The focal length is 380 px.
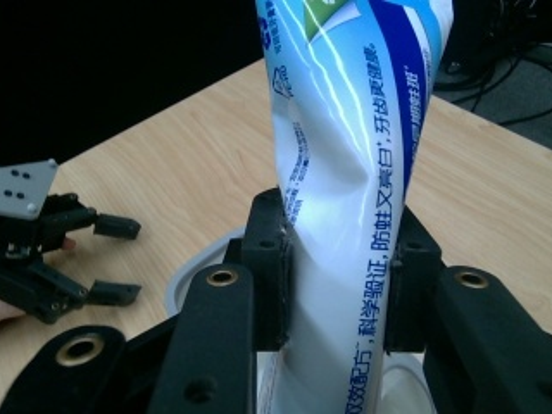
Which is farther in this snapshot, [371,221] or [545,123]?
[545,123]

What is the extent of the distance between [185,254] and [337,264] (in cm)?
30.5

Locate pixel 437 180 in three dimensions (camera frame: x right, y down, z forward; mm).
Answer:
(163, -27, 370)

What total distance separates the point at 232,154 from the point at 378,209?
1.241 feet

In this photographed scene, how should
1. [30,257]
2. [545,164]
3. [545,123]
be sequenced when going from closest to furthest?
1. [30,257]
2. [545,164]
3. [545,123]

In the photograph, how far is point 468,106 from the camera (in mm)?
1382

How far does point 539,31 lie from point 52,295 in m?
1.891

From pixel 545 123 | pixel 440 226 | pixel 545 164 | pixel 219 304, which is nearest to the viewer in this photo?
pixel 219 304

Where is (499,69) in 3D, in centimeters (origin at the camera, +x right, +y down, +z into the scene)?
(92.0, -56.5, 149.0)

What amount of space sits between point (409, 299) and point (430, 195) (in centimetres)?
30.8

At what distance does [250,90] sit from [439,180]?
283 mm

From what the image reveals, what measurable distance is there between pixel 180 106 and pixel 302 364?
0.490 meters

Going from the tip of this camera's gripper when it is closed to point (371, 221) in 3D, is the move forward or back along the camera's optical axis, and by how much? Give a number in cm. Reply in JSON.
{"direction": "back", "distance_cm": 3.6}

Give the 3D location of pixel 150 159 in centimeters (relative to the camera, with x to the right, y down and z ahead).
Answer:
(-15.0, -5.7, 45.9)

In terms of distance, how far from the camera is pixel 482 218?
334mm

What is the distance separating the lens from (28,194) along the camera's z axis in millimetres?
267

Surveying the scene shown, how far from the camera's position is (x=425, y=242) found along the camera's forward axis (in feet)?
0.258

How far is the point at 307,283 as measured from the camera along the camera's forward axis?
0.268ft

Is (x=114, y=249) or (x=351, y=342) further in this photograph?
(x=114, y=249)

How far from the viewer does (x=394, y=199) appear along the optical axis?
75 millimetres

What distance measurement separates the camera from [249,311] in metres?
0.065

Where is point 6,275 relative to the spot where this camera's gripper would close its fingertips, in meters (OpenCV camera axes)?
(-0.206, 0.042, 0.162)

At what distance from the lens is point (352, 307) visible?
78 mm

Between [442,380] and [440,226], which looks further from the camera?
[440,226]

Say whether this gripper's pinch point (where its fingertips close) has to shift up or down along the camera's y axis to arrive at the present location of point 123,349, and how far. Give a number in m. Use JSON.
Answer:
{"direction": "down", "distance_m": 0.017}

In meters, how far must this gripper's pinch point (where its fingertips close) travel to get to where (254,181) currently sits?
0.300

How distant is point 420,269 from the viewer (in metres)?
0.077
